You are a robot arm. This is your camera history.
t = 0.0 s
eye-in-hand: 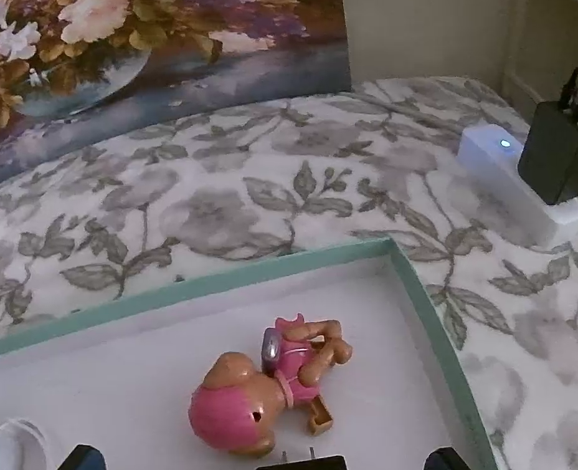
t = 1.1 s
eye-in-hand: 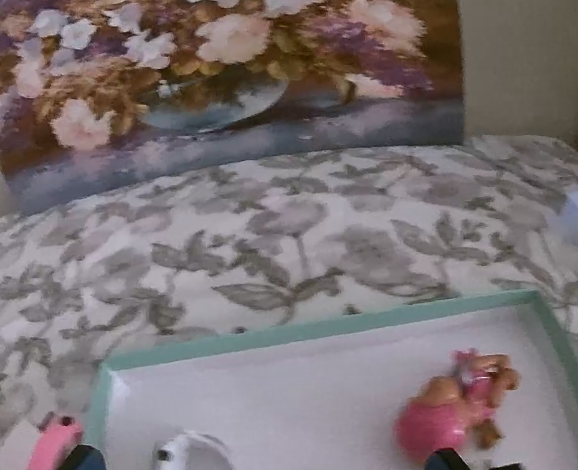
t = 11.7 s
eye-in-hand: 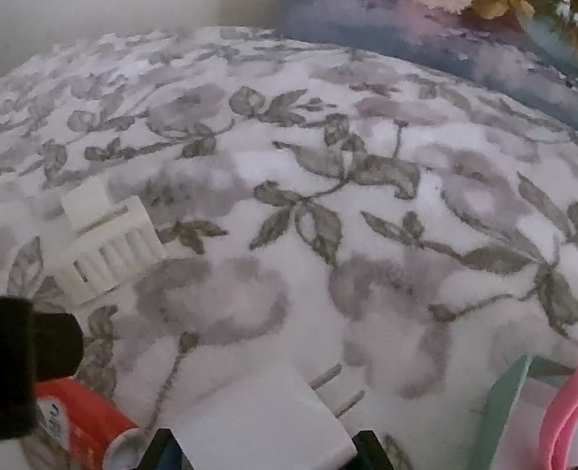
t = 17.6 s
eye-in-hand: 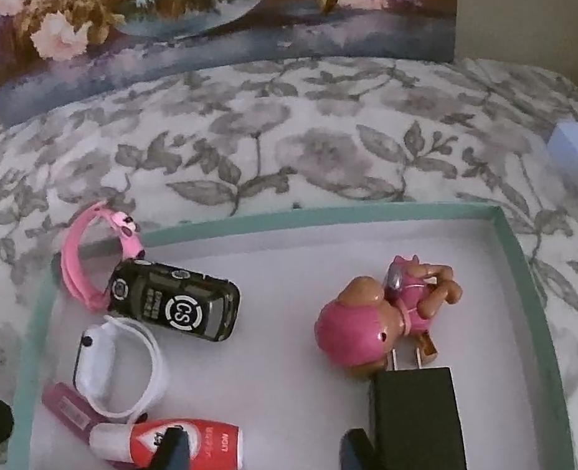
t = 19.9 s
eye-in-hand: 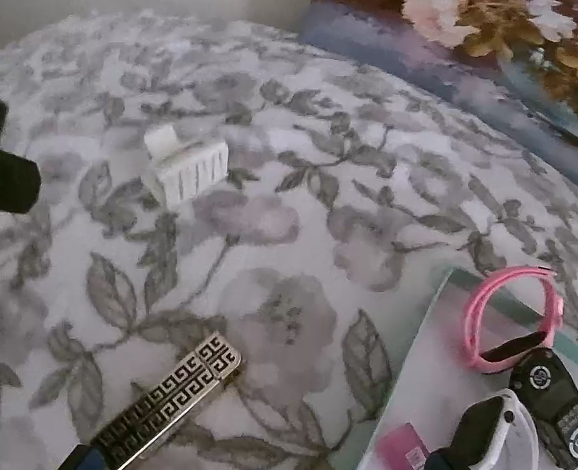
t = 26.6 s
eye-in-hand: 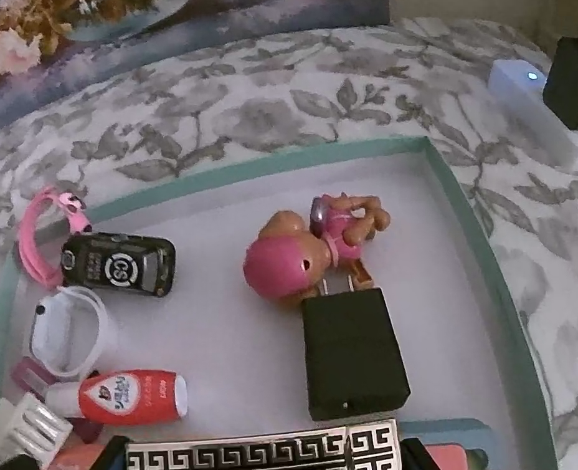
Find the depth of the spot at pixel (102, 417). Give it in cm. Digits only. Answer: 14.9
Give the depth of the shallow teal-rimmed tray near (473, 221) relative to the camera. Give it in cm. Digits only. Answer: 18.7
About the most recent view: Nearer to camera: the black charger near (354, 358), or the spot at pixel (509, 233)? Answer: black charger near (354, 358)
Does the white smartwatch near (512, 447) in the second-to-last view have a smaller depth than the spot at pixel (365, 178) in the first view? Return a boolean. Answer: true
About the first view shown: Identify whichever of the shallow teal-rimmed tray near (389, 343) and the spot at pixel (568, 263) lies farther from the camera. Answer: spot at pixel (568, 263)
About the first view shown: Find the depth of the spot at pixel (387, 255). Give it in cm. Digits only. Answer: 20.9
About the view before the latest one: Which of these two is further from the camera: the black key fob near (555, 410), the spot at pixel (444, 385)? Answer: spot at pixel (444, 385)
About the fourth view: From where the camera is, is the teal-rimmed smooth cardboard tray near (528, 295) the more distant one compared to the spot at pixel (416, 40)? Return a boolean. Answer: false
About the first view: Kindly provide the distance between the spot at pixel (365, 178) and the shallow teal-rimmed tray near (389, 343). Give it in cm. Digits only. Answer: 14.0
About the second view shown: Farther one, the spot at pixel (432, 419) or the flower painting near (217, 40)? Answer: flower painting near (217, 40)
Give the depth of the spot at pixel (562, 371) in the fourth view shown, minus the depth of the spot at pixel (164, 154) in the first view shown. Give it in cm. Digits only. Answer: -17.0
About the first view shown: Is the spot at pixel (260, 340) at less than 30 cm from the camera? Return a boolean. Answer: true
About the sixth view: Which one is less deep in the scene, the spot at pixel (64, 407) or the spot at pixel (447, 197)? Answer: spot at pixel (64, 407)
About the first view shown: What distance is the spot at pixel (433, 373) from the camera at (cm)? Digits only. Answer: 17.1
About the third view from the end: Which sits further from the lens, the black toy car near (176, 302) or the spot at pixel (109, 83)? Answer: spot at pixel (109, 83)
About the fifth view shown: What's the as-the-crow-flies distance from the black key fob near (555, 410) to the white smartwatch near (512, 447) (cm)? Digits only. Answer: 3.3
